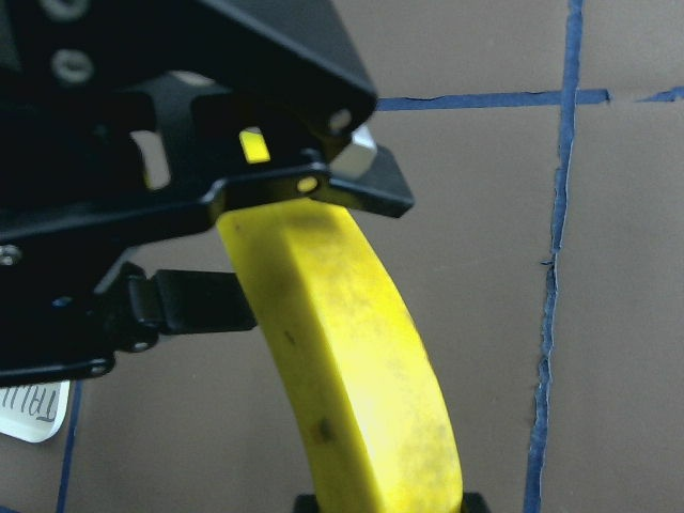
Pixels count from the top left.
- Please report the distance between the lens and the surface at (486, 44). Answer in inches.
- About 13.9 inches.
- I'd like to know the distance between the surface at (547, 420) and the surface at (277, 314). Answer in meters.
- Somewhere around 0.250 meters.
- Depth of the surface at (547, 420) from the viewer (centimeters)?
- Around 31.2 centimeters.
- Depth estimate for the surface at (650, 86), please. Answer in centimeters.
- About 31.0 centimeters.
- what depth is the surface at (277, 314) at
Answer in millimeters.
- Somewhere near 130 millimeters.
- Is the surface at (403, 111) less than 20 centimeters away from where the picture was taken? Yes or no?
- No
